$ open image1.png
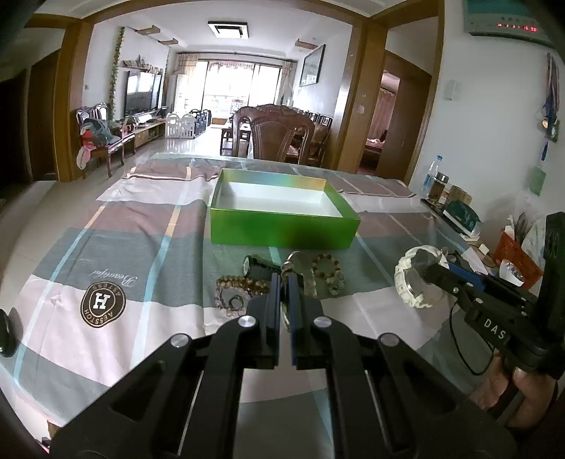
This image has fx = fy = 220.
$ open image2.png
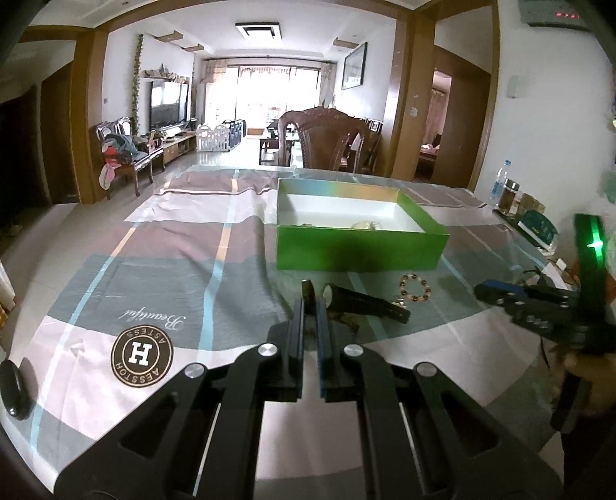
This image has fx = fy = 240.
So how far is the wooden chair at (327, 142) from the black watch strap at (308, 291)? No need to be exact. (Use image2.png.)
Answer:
1.05m
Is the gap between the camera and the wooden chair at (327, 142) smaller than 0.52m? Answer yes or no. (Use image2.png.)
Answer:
no
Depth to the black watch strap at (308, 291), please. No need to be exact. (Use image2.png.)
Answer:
0.14m
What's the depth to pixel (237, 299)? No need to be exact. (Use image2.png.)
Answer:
0.28m
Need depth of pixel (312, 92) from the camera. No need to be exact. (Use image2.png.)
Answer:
4.99m
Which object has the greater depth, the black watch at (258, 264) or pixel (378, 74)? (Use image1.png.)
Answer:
pixel (378, 74)
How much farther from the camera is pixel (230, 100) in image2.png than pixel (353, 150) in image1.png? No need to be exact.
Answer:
2.51m
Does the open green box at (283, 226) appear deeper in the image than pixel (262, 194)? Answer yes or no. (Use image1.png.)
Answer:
no
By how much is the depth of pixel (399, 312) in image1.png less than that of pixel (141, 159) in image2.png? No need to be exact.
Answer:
2.01m
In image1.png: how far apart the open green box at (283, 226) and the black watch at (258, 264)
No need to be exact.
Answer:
0.09m
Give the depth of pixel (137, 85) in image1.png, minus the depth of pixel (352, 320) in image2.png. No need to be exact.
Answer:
2.68m
